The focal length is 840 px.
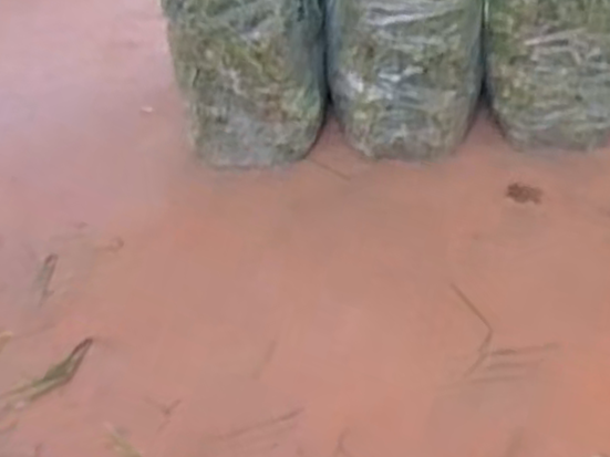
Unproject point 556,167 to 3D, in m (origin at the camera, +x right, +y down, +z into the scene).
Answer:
(0.526, -0.128, 1.754)

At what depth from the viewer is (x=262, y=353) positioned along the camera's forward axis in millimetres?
1403

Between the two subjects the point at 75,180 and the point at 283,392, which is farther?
the point at 75,180

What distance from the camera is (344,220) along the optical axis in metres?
1.700

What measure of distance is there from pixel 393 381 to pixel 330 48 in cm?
84.0

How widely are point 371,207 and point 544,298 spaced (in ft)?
1.440

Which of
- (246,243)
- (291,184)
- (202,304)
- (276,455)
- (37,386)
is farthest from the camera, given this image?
(291,184)

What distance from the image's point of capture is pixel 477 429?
1215mm

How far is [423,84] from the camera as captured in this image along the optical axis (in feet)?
5.715

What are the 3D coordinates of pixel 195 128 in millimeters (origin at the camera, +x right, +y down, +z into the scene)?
(-244, -222, 1870)

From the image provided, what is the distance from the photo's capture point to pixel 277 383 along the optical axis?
133.3 centimetres

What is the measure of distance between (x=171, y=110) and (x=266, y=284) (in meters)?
0.713

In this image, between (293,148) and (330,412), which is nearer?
(330,412)

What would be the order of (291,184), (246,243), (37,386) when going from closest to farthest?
(37,386), (246,243), (291,184)

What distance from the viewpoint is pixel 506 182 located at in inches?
67.95

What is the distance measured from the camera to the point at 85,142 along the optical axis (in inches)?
82.89

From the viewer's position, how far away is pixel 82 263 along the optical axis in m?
1.670

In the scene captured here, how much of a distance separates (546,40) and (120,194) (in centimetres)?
97.8

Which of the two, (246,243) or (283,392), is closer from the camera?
(283,392)

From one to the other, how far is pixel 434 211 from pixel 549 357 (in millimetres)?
448

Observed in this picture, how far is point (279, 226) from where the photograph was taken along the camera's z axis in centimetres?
173.2

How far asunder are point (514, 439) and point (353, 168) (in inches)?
32.60

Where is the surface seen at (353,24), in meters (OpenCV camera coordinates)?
(0.100, -0.417, 1.701)
